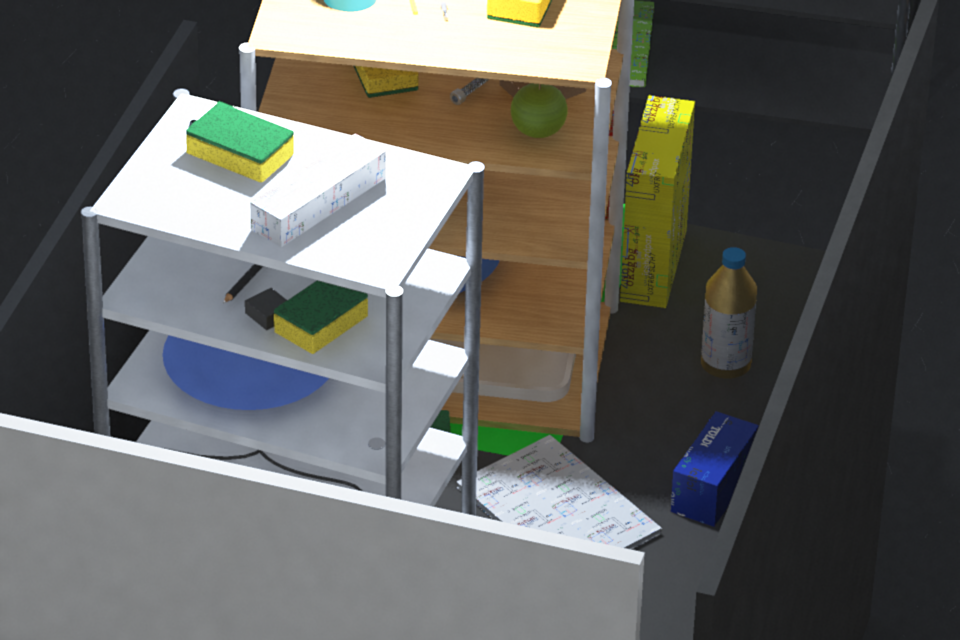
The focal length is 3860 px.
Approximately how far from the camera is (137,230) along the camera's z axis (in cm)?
443.7

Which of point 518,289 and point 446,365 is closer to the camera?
point 446,365

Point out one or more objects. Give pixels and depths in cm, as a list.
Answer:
- pen (242, 282): 456.1 cm

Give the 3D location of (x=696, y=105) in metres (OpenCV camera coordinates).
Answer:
(0.378, -0.374, 6.740)

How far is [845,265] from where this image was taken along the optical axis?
4.67 metres

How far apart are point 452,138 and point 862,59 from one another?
2.18 metres

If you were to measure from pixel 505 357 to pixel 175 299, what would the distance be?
70.9 centimetres

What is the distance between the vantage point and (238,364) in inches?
183.90

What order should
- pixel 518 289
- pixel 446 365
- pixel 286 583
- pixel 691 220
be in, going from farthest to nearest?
pixel 691 220 → pixel 518 289 → pixel 446 365 → pixel 286 583

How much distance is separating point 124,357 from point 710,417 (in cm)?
88.2

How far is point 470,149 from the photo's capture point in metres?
4.80

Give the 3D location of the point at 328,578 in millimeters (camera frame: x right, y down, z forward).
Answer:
(-169, 288, 4309)

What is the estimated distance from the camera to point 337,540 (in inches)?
168.05

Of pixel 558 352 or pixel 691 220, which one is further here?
pixel 691 220

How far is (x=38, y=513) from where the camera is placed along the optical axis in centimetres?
438.2

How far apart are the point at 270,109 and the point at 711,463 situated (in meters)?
0.71

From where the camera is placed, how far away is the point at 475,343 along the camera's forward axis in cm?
468.6

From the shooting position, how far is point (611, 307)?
5.23m
